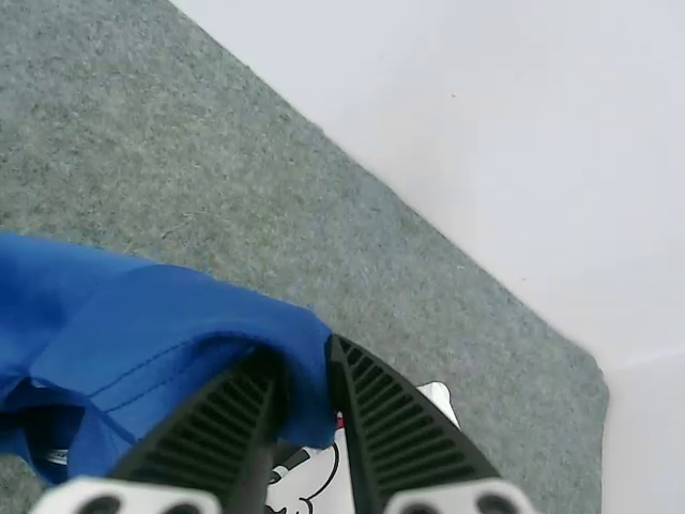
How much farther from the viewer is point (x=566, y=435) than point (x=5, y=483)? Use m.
0.297 m
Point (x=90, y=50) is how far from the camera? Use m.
0.401 m
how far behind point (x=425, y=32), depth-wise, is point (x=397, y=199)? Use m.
0.135 m
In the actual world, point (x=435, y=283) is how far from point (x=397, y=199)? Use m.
0.106 m
